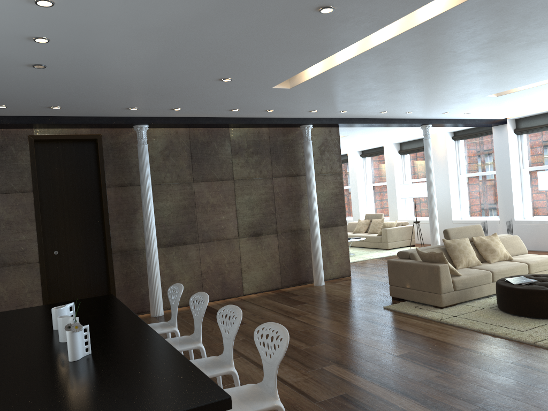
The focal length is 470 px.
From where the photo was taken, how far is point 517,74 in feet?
20.7

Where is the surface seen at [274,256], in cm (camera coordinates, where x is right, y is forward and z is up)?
(0, 846, -91)

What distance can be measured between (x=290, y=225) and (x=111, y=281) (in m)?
3.23

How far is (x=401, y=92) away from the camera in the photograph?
6855 mm

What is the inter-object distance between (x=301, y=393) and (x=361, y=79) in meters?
3.75

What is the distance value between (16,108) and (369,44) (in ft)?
14.2

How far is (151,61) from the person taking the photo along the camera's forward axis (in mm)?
4434

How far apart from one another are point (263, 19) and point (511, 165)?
29.9ft

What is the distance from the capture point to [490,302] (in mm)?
6272

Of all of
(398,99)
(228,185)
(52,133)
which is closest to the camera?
(52,133)

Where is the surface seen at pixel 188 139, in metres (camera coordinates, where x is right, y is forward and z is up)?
(-1.41, 7.78, 1.08)

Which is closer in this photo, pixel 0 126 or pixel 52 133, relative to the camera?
pixel 0 126

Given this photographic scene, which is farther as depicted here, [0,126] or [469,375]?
[0,126]

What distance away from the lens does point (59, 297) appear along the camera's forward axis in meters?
7.05

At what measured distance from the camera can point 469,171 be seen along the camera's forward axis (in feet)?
40.4

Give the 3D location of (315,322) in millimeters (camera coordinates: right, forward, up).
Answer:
(531, 6081, -1498)

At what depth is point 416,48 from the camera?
4748 mm

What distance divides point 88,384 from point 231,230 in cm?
564

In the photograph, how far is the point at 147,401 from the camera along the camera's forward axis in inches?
86.7

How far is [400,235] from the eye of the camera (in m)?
12.8

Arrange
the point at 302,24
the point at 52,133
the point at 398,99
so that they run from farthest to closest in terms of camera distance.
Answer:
the point at 398,99, the point at 52,133, the point at 302,24

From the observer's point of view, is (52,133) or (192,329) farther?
(52,133)

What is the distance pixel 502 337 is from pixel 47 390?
4297 mm
